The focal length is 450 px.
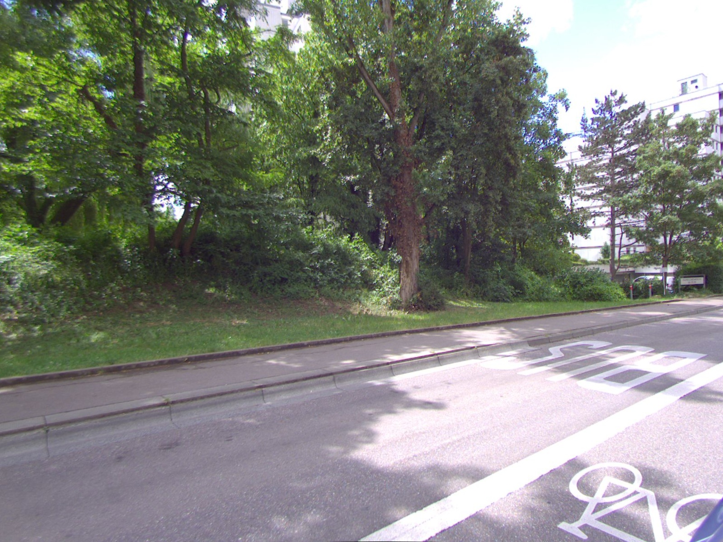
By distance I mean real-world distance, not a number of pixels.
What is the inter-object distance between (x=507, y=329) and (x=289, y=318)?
205 inches

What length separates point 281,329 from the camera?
902 cm

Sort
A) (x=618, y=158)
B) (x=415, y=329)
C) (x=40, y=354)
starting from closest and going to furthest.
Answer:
(x=40, y=354), (x=415, y=329), (x=618, y=158)

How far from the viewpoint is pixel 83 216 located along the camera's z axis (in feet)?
73.8

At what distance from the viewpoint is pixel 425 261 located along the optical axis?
69.7ft

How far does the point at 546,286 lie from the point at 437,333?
13122 mm

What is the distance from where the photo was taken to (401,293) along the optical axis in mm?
13860

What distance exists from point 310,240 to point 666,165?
17967mm

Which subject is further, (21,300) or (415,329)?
(21,300)

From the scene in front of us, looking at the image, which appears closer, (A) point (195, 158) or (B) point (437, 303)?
(A) point (195, 158)

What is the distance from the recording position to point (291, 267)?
14.7 metres

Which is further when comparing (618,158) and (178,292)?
(618,158)

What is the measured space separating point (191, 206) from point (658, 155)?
74.6 ft

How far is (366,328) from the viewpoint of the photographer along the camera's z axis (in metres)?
9.15

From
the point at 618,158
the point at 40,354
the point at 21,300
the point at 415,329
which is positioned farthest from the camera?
the point at 618,158

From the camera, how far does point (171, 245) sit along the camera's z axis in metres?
13.8

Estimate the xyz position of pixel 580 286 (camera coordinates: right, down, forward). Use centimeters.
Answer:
(1023, 70, 2041)

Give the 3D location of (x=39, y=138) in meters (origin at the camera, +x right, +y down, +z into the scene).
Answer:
(-9.06, -3.59, 13.10)

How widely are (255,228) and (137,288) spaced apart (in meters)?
3.29

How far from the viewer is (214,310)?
1134 cm

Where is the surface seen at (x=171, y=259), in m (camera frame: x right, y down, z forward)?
(-5.56, -0.33, 13.53)

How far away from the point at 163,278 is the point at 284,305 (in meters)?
3.36

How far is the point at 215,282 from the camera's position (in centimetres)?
1318
